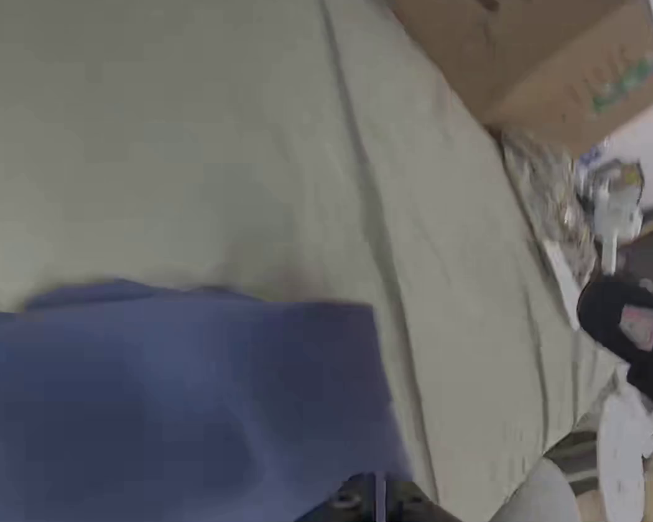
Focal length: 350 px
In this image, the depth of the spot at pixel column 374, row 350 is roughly 0.25 metres.
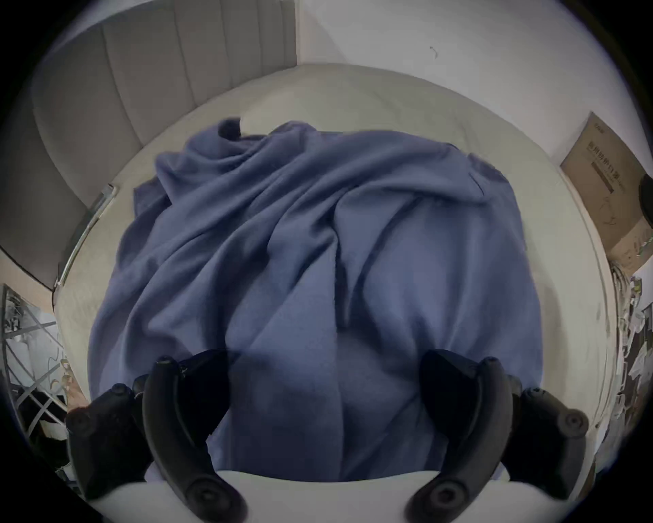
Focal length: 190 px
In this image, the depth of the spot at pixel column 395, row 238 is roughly 0.10 metres.
